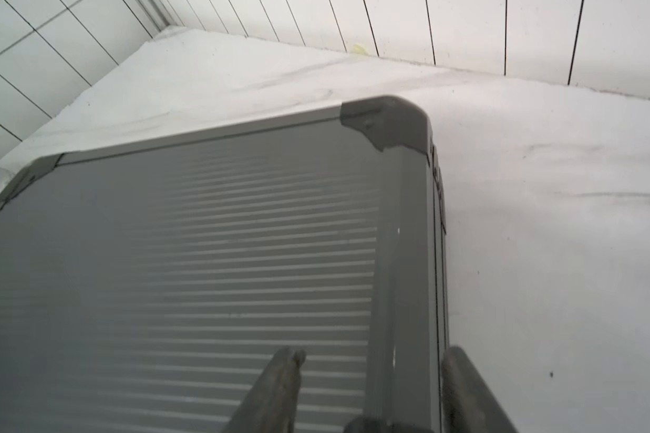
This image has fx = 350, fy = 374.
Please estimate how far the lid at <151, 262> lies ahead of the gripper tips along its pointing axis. roughly 9.0 centimeters
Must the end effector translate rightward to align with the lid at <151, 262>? no
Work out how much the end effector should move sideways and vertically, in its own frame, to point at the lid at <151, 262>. left: 12.5 centimeters / down: 4.6 centimeters
